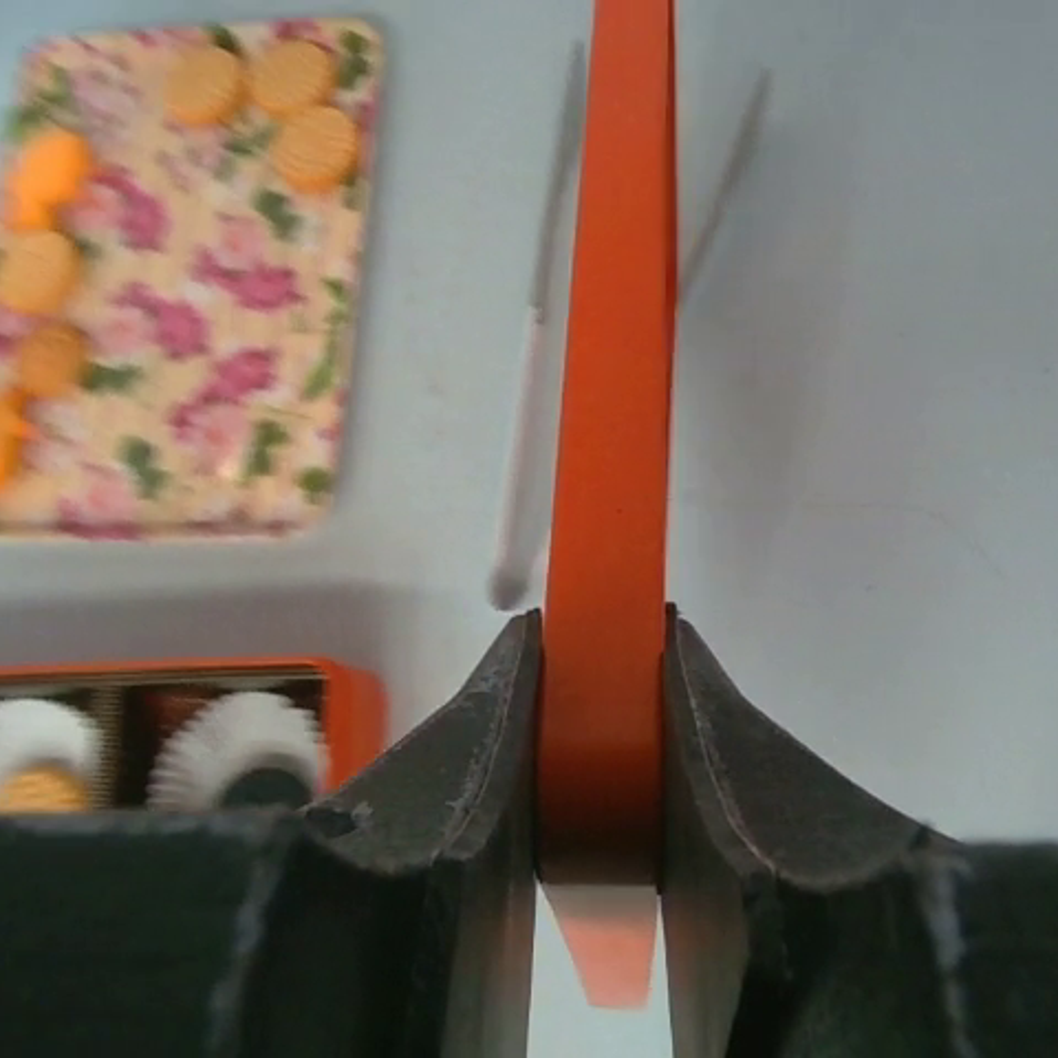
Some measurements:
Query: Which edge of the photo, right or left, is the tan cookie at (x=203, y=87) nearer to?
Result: Left
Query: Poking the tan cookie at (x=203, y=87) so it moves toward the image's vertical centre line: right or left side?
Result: Left
